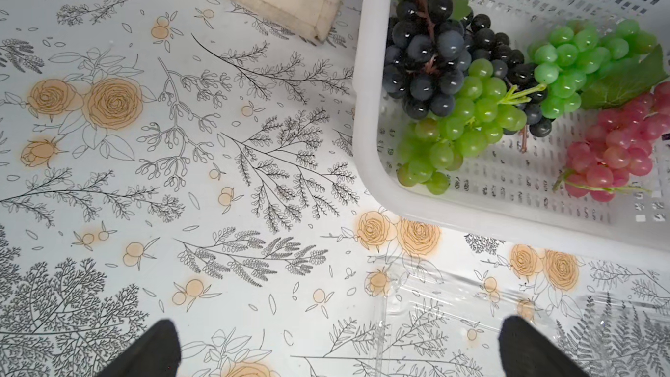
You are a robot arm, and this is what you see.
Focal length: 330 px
Q: Which side of the frame must the green leaf at pixel <632, 77> be shifted toward so it is in line with the gripper?
A: left
Q: Suppose the gripper extends 20 cm forward. Do the fingertips end up short of the point level with the green leaf at pixel <632, 77>? Return a boolean.
A: True
